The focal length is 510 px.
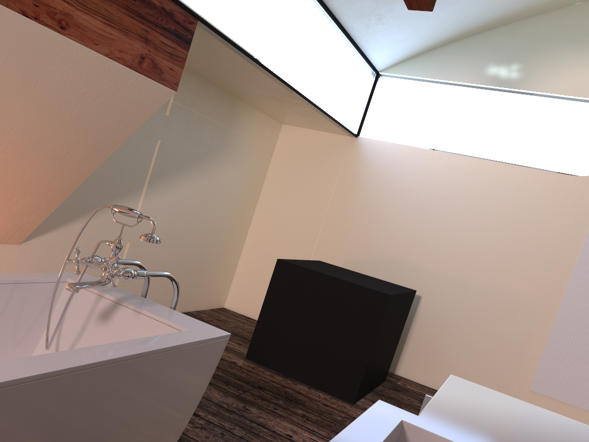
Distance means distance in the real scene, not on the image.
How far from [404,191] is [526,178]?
38.3 inches

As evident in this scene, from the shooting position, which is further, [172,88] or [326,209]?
[326,209]

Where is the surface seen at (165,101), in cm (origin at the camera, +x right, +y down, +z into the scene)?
(-64, -69, 252)

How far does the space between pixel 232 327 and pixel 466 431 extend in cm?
370

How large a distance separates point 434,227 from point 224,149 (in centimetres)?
189

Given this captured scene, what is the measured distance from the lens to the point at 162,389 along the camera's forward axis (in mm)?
1614

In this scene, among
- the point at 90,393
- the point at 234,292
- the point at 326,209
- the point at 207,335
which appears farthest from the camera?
the point at 234,292

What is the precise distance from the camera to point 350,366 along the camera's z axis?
11.2 ft

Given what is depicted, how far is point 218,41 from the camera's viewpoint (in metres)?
2.78

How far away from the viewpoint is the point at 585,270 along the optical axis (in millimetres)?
3811

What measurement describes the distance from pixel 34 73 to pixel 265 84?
1776 mm

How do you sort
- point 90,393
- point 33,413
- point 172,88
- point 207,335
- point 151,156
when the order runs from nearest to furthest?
point 33,413, point 90,393, point 207,335, point 172,88, point 151,156

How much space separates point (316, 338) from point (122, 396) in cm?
217

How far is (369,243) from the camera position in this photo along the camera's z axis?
4.54 m

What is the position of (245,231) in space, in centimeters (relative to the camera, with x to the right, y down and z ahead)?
(-49, -10, 503)

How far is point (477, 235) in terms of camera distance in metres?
4.15

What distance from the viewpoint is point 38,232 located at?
299 cm

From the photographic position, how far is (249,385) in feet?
10.6

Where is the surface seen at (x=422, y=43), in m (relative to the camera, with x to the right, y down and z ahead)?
(1.08, -1.67, 4.32)

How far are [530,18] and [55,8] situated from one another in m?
3.74

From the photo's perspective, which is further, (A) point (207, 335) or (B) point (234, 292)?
(B) point (234, 292)

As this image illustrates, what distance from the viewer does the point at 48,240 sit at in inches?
121

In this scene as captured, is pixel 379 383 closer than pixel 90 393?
No
